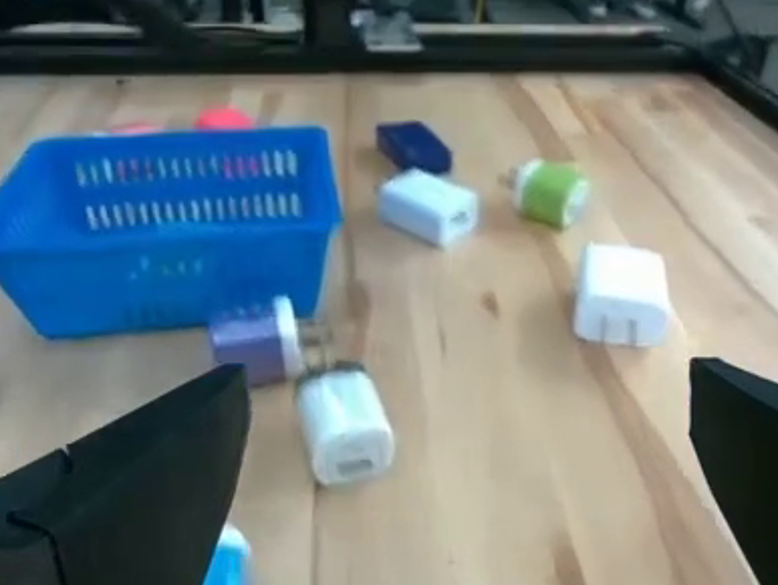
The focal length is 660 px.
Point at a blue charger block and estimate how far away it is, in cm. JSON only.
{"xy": [410, 142], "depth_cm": 45.5}
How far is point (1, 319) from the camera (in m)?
0.312
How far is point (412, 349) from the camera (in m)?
0.304
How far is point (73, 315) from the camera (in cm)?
29.0
